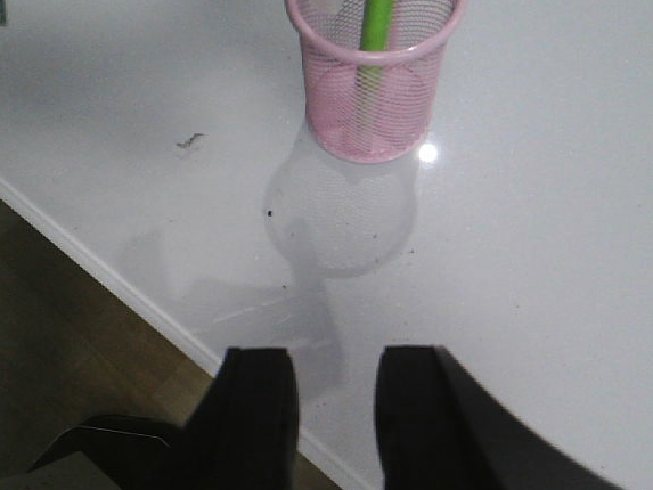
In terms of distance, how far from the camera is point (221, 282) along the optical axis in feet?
1.08

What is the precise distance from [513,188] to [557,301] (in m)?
0.07

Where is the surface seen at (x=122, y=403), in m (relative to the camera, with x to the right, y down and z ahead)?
(-0.399, 0.310, 1.106)

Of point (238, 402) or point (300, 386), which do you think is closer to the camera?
point (238, 402)

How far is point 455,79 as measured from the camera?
380 millimetres

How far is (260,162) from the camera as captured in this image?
360 mm

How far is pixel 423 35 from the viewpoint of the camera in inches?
12.09

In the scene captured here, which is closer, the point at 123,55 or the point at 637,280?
the point at 637,280

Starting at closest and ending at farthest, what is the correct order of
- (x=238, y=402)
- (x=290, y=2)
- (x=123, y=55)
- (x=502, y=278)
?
(x=238, y=402) → (x=290, y=2) → (x=502, y=278) → (x=123, y=55)

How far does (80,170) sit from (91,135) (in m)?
0.03

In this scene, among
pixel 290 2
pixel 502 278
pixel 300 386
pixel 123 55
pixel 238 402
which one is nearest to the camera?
pixel 238 402

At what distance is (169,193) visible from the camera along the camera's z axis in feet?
1.16

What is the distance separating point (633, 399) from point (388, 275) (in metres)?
0.14

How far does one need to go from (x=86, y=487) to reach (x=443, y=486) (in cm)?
88.5

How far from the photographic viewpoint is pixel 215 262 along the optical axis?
13.11 inches

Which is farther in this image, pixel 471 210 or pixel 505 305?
pixel 471 210

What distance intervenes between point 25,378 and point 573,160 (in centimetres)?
113.1

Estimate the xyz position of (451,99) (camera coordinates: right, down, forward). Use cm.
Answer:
(8.3, -9.7, 37.3)

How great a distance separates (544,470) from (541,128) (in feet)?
1.07

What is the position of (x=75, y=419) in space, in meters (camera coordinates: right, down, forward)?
(-0.485, 0.338, 1.096)

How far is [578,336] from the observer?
1.013 ft

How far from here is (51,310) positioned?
3.890 ft

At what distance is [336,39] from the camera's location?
1.127 feet
